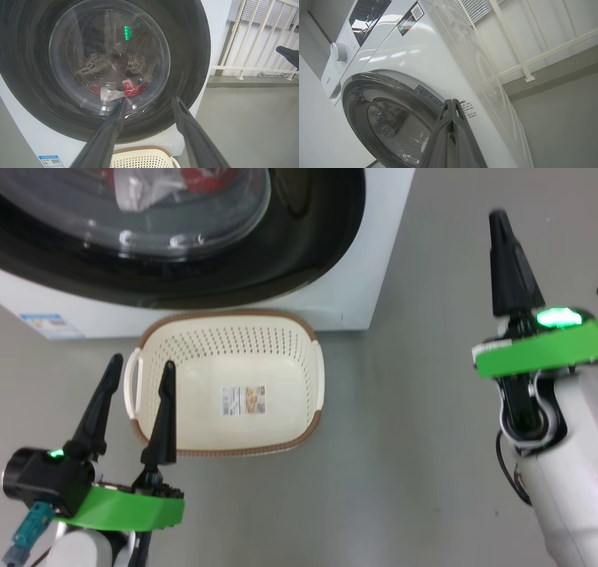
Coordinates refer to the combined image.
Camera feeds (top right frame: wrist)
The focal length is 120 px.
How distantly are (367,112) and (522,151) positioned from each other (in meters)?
0.577

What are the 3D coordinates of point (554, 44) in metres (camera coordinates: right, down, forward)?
(0.919, -0.425, 0.940)

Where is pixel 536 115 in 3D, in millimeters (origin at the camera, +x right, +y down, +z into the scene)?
(601, 151, 763)

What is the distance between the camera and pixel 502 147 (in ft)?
0.900

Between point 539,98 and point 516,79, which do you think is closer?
point 539,98

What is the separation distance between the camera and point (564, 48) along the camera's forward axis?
0.867 meters

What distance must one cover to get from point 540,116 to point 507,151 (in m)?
0.653

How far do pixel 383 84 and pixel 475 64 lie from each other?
9.58 inches

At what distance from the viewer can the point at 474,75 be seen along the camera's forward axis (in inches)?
10.96

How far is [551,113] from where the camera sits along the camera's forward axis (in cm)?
70.8

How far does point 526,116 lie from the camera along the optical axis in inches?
31.70

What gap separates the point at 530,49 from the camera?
1030mm

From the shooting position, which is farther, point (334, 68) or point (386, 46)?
point (334, 68)

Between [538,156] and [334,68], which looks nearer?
[334,68]

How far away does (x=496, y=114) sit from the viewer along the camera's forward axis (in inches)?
12.08

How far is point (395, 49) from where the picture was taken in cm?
26.1

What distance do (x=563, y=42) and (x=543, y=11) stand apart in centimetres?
31.2
